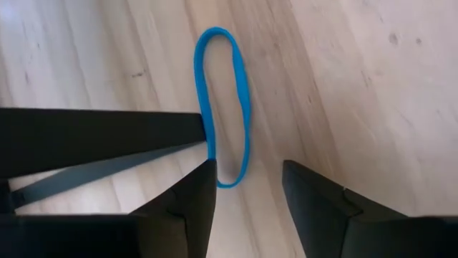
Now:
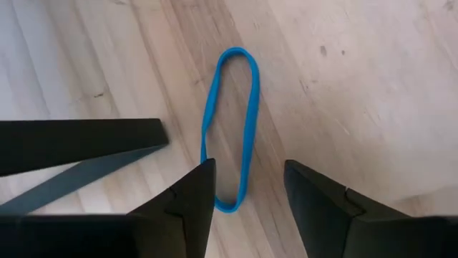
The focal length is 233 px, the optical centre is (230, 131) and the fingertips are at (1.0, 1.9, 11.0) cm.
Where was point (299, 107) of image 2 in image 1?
[358, 100]
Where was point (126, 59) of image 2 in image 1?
[168, 38]
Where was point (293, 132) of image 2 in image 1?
[348, 128]
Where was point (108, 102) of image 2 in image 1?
[147, 83]
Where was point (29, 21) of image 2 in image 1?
out of view
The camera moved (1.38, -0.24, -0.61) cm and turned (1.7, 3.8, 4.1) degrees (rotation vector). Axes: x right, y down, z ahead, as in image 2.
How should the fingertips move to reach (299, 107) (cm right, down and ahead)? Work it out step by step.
In image 1: (358, 100)
Lens distortion: small
With the camera's turn undone = (358, 100) rotated by (-1.7, -3.8, -4.1) degrees = (336, 100)
Shift in x = 336 − 299 = 37 px
Pixels from centre = 336 − 230 = 106 px
Depth = (focal length × move right − pixels from centre × move ahead) / shift = (233 × 1.38 − 106 × (-0.61)) / 37 = (321.54 − (-64.66)) / 37 = 386.2 / 37 = 10.4 cm
Right of the camera = (x − centre x) × depth / focal length = (299 − 230) × 10.4 / 233 = 3.1 cm
Down from the camera = (y − centre y) × depth / focal length = (107 − 131) × 10.4 / 233 = -1.1 cm
From the fingertips = (right, down, depth) − fingertips = (3.1, -1.1, 10.4) − (1.0, 1.9, 11.0) = (2.1, -3.0, -0.6) cm
Between the fingers? no
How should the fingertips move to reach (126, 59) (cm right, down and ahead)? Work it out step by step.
In image 1: (168, 38)
Lens distortion: small
With the camera's turn undone = (168, 38) rotated by (-1.7, -3.8, -4.1) degrees = (146, 49)
Shift in x = 146 − 126 = 20 px
Pixels from centre = 146 − 230 = -84 px
Depth = (focal length × move right − pixels from centre × move ahead) / shift = (233 × 1.38 − (-84) × (-0.61)) / 20 = (321.54 − 51.24) / 20 = 270.3 / 20 = 13.5 cm
Right of the camera = (x − centre x) × depth / focal length = (126 − 230) × 13.5 / 233 = -6.0 cm
Down from the camera = (y − centre y) × depth / focal length = (59 − 131) × 13.5 / 233 = -4.2 cm
From the fingertips = (right, down, depth) − fingertips = (-6.0, -4.2, 13.5) − (1.0, 1.9, 11.0) = (-7.0, -6.1, 2.5) cm
Between the fingers? no
